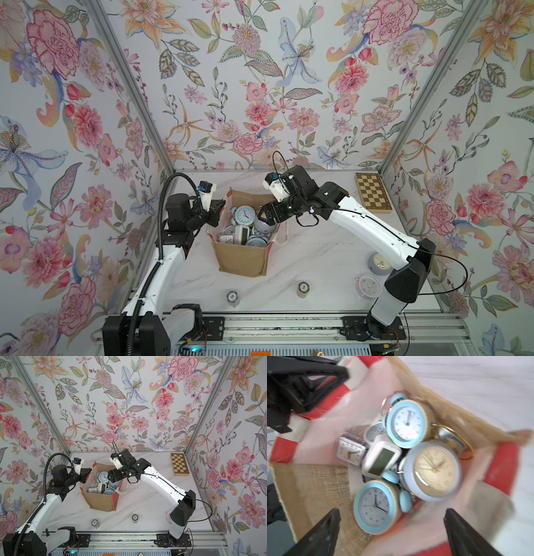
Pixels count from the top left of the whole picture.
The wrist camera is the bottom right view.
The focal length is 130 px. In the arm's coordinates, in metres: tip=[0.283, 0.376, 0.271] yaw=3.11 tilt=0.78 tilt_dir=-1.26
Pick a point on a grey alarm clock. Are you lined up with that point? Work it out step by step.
Grey alarm clock: pixel (432, 471)
Where the gripper would land if lowered vertically: (418, 496)
Offset right in the image ≈ 0.029 m
Offset up in the image ≈ 0.037 m
Image right, in the arm's axes = (cos(yaw), sin(yaw)) = (cos(3.11), sin(3.11)) = (-1.000, 0.032)
Image up, in the arm's axes = (-sin(yaw), cos(yaw)) = (-0.032, -1.000)
Move = offset right · image right + offset up · image up = 0.029 · (-1.000, 0.032) + 0.037 · (-0.032, -1.000) = (-0.030, -0.036) m
Target = tip + move = (0.283, 0.376) + (-0.030, -0.036) = (0.253, 0.340) m
Distance to move = √((-0.030)² + (-0.036)²) = 0.047 m
Lined up (within 0.02 m)? 0.047 ≥ 0.02, so no
